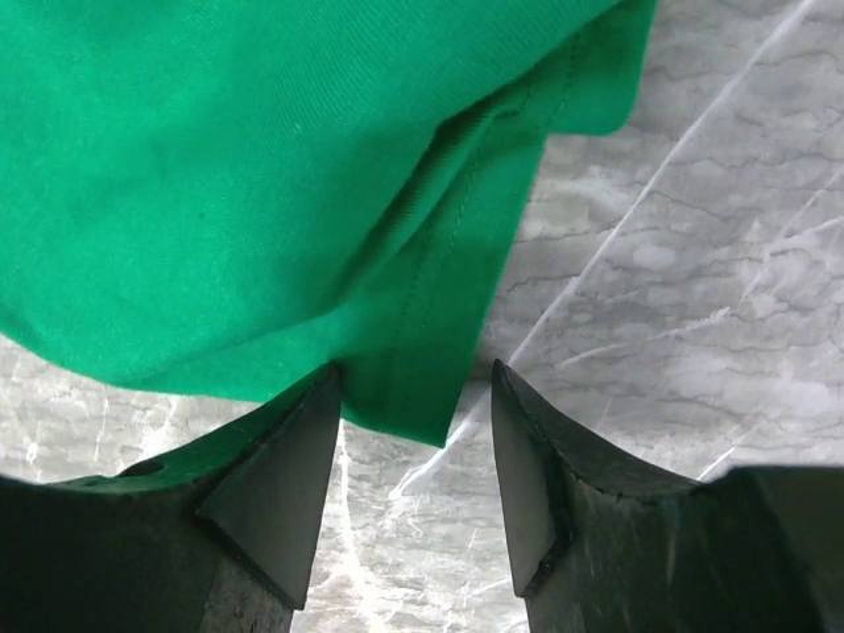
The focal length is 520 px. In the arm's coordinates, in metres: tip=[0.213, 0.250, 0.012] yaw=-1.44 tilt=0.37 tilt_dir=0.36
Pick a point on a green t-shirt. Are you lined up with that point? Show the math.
Green t-shirt: at (435, 383)
Going straight down, the gripper lands at: (413, 378)
Error right in the image ≈ 0.007 m
Error up in the image ≈ 0.000 m
Image right, in the arm's axes = (cos(yaw), sin(yaw)) = (cos(-1.44), sin(-1.44)) = (0.130, -0.991)
Image up, in the arm's axes = (-sin(yaw), cos(yaw)) = (0.991, 0.130)
Move = error right × image right + error up × image up = 0.007 × (0.130, -0.991) + 0.000 × (0.991, 0.130) = (0.001, -0.007) m
Goal = tip + move = (0.213, 0.250) + (0.001, -0.007) = (0.214, 0.243) m
Distance to move = √(0.001² + (-0.007)²) = 0.007 m
Lined up (within 0.02 m)? 0.007 < 0.02, so yes
